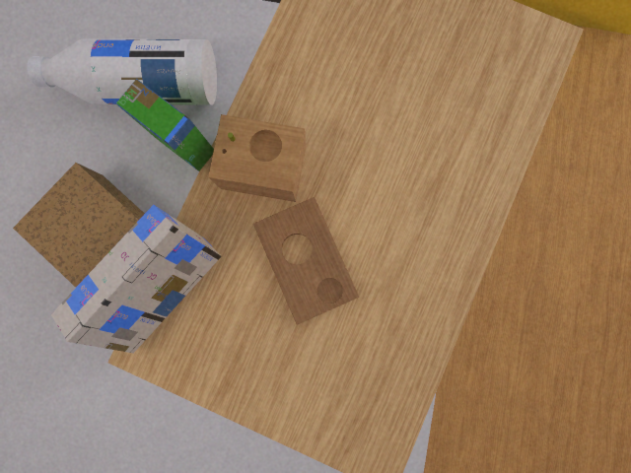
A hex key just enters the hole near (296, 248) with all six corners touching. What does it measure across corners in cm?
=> 3
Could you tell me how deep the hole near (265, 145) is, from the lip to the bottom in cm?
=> 1
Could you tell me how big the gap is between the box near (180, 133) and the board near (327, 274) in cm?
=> 8
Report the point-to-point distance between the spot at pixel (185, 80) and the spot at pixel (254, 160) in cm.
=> 10
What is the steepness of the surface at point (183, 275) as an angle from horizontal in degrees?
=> 66
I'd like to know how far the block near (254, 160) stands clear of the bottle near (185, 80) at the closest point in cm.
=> 3
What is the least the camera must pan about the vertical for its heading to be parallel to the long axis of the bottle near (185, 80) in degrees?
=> 86
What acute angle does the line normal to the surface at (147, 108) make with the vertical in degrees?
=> 0
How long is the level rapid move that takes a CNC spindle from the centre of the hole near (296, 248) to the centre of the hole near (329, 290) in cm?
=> 6
